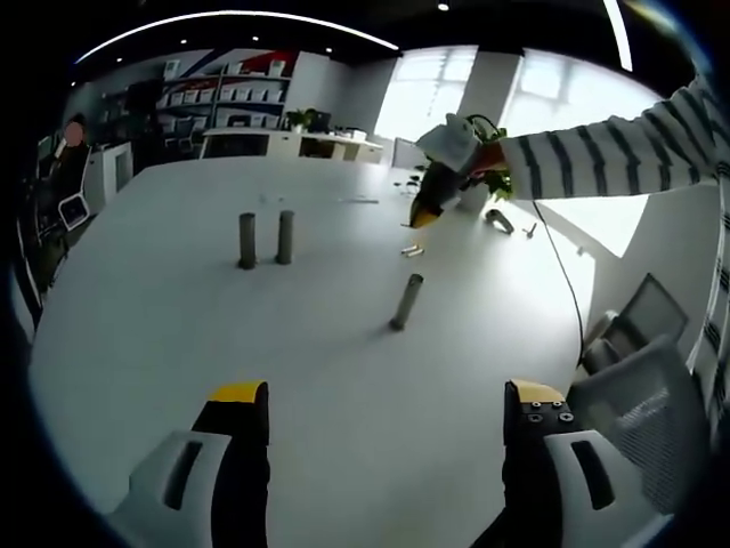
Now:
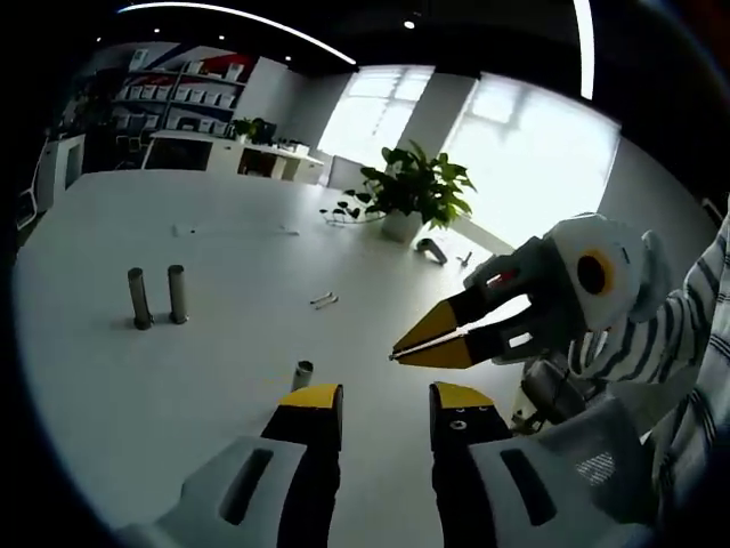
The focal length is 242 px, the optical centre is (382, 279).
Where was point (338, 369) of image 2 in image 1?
[431, 302]
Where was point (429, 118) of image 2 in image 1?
[481, 96]
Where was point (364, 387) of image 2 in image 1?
[454, 318]
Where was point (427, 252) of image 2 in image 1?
[495, 223]
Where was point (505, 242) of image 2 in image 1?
[566, 219]
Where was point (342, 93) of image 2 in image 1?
[390, 78]
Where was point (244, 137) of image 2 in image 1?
[300, 127]
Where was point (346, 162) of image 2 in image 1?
[407, 143]
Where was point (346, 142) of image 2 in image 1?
[402, 125]
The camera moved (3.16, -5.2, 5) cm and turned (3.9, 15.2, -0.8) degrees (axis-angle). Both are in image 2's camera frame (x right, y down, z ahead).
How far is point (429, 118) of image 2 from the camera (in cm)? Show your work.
In image 1: (481, 96)
Lens distortion: too large to triangulate
Estimated depth ≈ 237.3 cm
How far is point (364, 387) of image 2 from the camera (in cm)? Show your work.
In image 1: (454, 318)
Lens distortion: too large to triangulate
Estimated depth ≈ 25.5 cm
